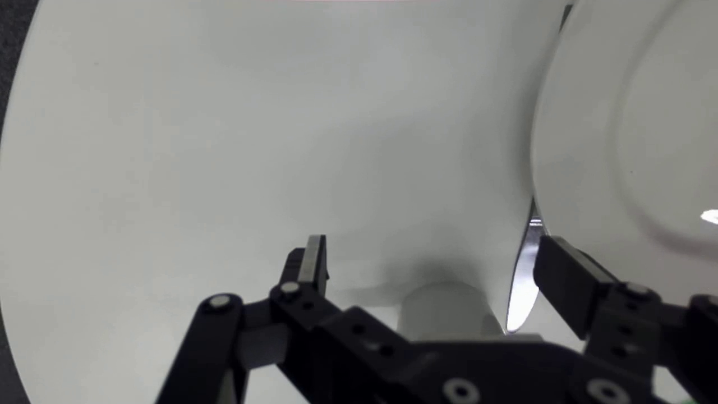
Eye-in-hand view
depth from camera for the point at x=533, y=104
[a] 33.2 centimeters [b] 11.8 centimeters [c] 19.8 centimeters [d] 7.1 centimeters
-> [c] 19.8 centimeters
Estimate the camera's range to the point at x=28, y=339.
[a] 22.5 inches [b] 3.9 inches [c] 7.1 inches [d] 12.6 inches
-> [d] 12.6 inches
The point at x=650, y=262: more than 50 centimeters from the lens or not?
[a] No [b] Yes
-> [a] No
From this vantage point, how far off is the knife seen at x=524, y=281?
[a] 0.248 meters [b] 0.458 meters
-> [a] 0.248 meters
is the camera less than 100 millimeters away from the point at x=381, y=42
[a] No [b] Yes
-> [a] No
